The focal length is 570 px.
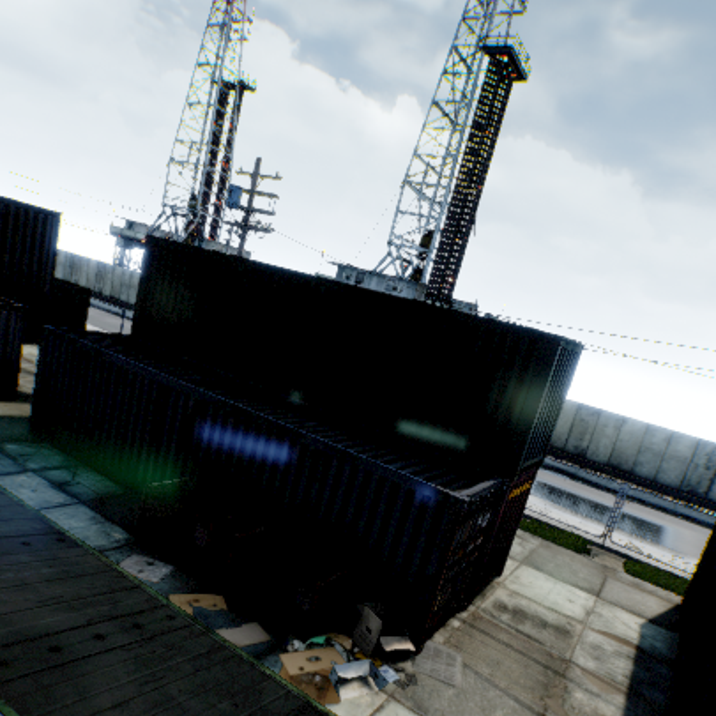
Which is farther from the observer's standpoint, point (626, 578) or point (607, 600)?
point (626, 578)

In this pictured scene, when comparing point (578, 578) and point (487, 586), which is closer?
point (487, 586)

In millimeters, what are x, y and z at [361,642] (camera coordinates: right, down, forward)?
(63, 4818, 8981)

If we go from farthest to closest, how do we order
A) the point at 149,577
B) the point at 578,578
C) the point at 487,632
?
the point at 578,578
the point at 487,632
the point at 149,577

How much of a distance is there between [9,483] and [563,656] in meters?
12.3

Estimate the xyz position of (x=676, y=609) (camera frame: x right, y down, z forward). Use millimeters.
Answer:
(8560, 6759, 14475)

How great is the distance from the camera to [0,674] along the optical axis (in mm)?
2290

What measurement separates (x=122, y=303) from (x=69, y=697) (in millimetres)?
53784

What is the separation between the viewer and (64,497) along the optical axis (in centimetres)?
1206

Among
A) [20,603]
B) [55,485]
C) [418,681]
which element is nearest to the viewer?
[20,603]

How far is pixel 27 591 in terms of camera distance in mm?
3015

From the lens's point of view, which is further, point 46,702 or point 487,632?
point 487,632

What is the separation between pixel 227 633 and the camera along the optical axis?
867 centimetres

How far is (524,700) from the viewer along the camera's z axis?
29.0ft

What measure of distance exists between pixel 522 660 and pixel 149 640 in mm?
9337

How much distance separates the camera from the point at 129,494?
13.1 metres

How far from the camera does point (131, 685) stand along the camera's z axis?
8.18ft

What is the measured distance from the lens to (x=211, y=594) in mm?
9685

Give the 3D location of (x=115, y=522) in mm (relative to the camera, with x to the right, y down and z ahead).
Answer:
(-5115, 3491, 11513)

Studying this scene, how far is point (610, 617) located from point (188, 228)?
208ft

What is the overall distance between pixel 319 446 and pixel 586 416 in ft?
82.4

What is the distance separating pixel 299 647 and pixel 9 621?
277 inches

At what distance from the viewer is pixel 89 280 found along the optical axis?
54.5m
